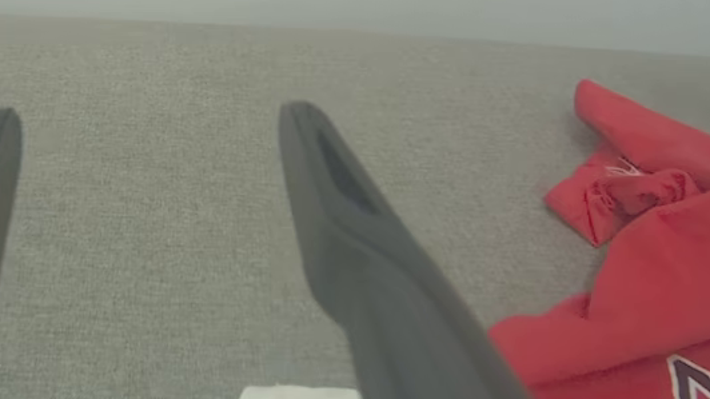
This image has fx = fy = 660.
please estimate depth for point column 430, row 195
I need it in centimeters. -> 36.1 centimeters
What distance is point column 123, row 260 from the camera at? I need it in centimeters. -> 28.3 centimeters
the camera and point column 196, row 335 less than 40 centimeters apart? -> yes
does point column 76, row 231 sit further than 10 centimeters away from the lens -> yes
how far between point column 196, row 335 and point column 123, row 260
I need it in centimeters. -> 4.8 centimeters
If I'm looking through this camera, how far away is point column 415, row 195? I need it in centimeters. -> 35.9 centimeters
